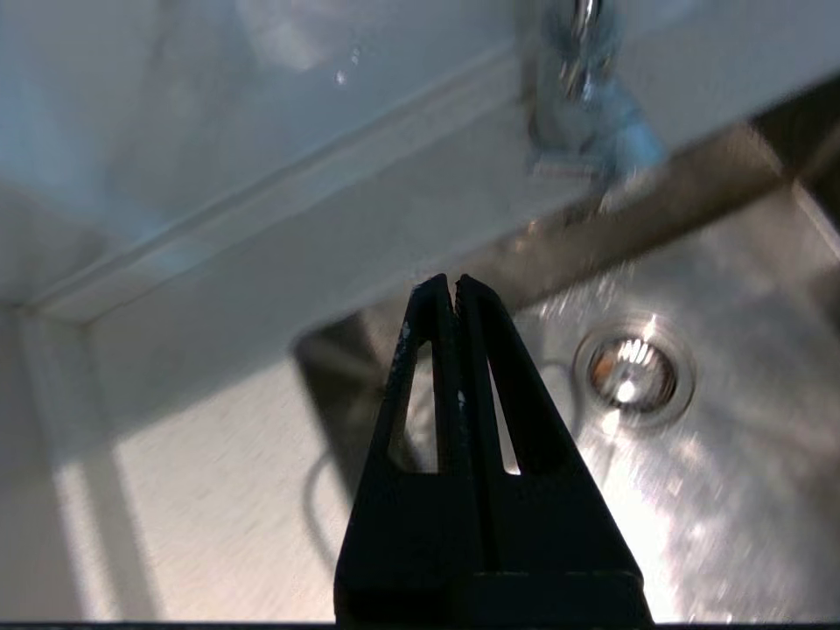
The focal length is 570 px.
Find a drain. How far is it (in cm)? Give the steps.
Pixel: (633, 374)
Endpoints: (621, 319), (649, 428)
Apparent size = sqrt((649 - 621)^2 + (428 - 319)^2) = 113 px
True size: about 11.4 cm
Depth = focal length * true size / apparent size = 570 * 11.4 / 113 = 57.5 cm
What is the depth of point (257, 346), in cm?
42.5
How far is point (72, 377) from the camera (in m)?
0.434
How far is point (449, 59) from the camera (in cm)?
37.7
